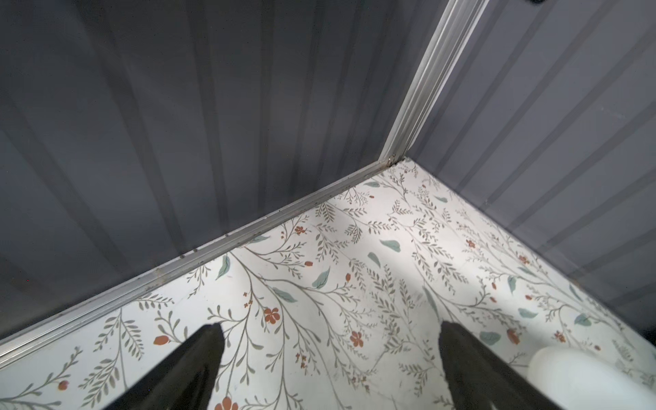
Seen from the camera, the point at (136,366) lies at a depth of 0.18 m.
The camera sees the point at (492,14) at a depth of 0.35 m.
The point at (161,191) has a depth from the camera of 0.22 m.
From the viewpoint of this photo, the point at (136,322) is 0.20 m away.
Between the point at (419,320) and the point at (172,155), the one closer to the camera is the point at (172,155).
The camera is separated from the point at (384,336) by 0.25 m.
